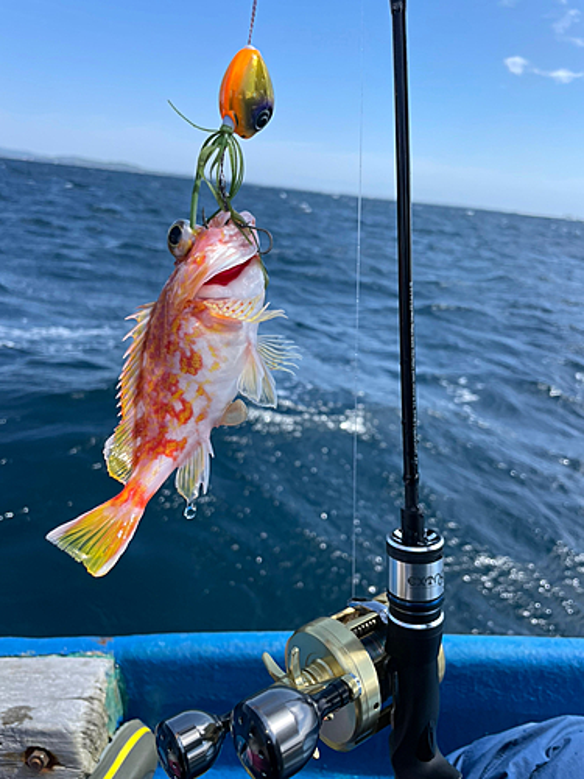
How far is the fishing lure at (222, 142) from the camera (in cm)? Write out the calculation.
Edge pixels: (251, 46), (193, 227)
Actual size: about 6.7 cm
Apparent size = sqrt((251 - 193)^2 + (227 - 46)^2) = 190 px
Focal length: about 580 px
Distance = focal length * actual size / apparent size = 580 * 6.7 / 190 = 20.5 cm
